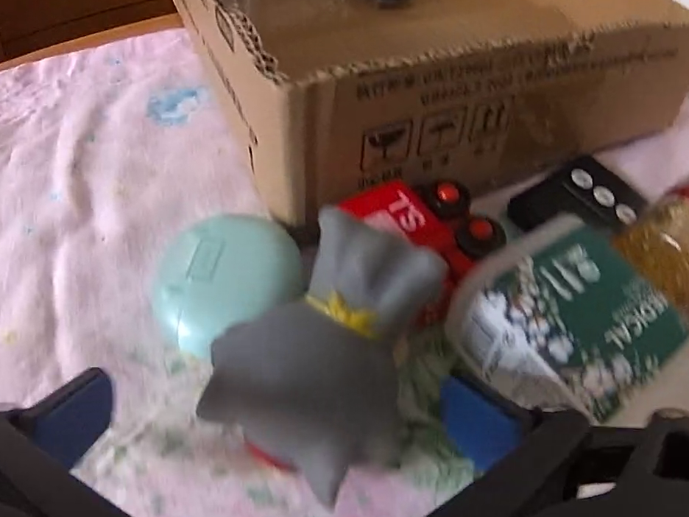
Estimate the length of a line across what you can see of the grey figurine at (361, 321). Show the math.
Real span ≈ 6.9 cm
Edges: (267, 455), (416, 245)
Span in pixels = sqrt((416 - 267)^2 + (455 - 245)^2) = 257 px
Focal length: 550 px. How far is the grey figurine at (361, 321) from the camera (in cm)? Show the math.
Distance from the camera = focal length * real span / span in pixels = 550 * 6.9 / 257 = 14.8 cm
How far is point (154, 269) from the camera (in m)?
0.210
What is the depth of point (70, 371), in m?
0.178
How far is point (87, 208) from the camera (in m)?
0.232
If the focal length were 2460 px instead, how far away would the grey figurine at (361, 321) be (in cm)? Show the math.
Distance from the camera = focal length * real span / span in pixels = 2460 * 6.9 / 257 = 66.0 cm
